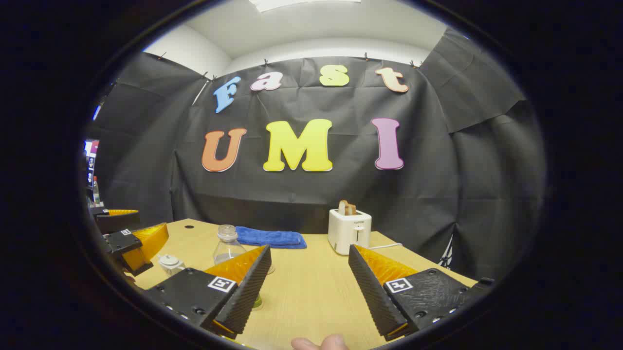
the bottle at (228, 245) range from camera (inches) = 7.1
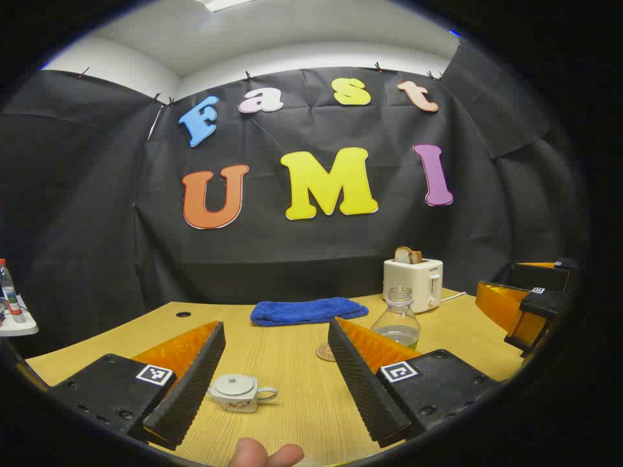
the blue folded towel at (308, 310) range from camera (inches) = 22.0
